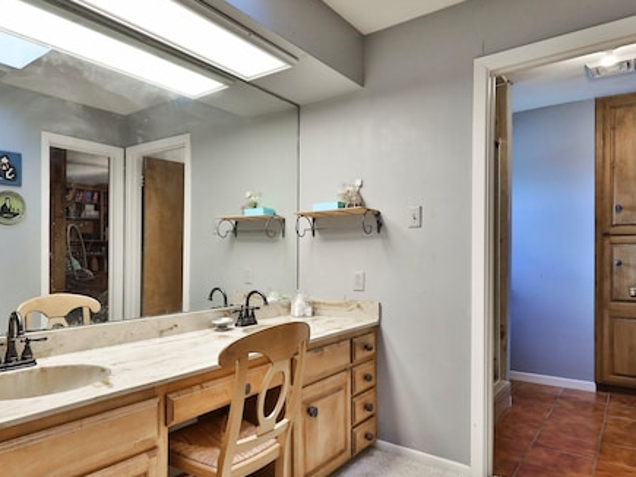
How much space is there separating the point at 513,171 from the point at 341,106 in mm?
2318

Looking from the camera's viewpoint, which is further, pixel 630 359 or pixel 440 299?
pixel 630 359

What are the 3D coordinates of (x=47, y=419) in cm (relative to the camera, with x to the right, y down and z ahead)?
(-68, 46, 101)

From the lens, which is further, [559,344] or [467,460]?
[559,344]

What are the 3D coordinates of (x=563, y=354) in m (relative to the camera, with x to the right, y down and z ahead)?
(2.12, 1.04, 4.15)

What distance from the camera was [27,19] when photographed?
156cm

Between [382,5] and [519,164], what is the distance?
2.51 meters

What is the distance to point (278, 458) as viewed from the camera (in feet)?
5.42

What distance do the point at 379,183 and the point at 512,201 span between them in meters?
2.19

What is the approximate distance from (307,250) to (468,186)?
1019 mm

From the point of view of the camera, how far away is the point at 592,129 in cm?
413

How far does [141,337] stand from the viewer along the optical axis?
1.89 m

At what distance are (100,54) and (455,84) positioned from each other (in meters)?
1.76

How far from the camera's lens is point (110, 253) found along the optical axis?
6.16 feet

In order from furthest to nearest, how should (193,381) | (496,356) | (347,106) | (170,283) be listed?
1. (496,356)
2. (347,106)
3. (170,283)
4. (193,381)

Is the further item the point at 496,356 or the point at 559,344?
the point at 559,344

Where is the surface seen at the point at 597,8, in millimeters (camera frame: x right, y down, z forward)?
(1199, -999, 2175)

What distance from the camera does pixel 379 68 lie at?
2701 mm

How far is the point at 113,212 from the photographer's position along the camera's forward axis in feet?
6.25

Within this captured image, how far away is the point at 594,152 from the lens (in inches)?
162

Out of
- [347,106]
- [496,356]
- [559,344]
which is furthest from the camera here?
[559,344]

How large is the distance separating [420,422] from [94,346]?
1788 millimetres

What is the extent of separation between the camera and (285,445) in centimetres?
165
